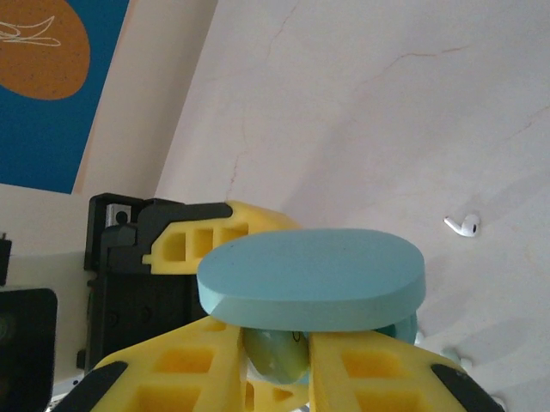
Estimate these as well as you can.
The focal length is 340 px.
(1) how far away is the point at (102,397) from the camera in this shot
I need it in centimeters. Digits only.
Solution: 5.3
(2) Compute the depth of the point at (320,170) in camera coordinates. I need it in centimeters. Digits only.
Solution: 44.5
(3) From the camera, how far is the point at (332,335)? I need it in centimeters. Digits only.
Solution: 7.4
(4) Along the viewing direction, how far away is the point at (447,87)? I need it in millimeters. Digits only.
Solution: 361
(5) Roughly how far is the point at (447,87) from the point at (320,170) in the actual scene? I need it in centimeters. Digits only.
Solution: 17.1
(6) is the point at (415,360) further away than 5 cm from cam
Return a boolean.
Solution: true
